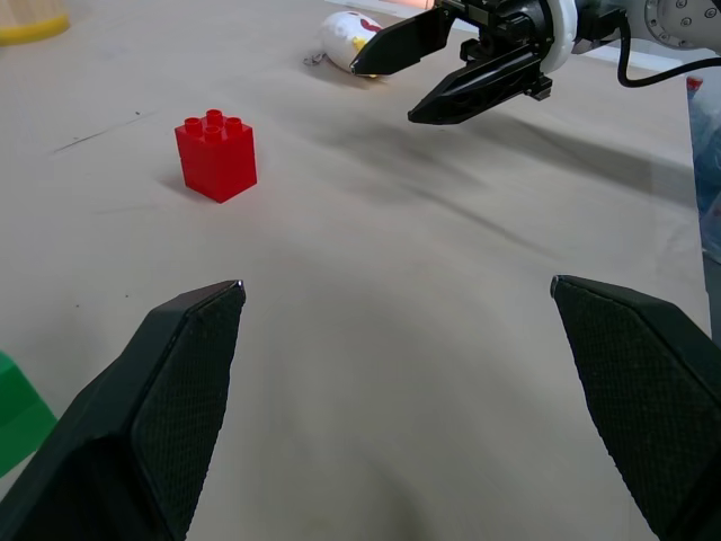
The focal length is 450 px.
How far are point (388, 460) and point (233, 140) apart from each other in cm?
18.2

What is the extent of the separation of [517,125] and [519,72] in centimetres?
14.1

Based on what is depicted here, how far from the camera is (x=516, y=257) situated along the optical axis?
24.4cm

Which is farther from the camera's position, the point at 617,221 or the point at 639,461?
the point at 617,221

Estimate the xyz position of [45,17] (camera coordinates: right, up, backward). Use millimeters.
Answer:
(-329, 261, -458)

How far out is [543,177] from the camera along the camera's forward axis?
0.316m

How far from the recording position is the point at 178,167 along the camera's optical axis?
292 mm

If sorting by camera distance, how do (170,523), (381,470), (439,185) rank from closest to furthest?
(170,523) → (381,470) → (439,185)

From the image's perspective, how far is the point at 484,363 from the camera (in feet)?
0.602

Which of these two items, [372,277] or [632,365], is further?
[372,277]

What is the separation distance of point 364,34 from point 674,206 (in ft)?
0.947

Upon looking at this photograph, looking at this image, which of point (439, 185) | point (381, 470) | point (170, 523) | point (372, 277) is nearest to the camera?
point (170, 523)

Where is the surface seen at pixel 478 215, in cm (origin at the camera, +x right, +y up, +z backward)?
(7.0, 3.2, -27.1)

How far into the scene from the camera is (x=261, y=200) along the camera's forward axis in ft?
0.886

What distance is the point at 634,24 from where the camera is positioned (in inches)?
10.98

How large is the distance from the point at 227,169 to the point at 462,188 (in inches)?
5.85

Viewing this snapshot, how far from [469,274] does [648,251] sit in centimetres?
11.7

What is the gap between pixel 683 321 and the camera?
0.231 feet

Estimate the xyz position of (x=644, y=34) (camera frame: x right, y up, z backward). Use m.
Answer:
(0.180, 0.149, -0.281)

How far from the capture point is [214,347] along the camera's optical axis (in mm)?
82

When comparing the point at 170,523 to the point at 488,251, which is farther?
the point at 488,251

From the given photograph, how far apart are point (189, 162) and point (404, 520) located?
211mm

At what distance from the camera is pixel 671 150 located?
14.61 inches
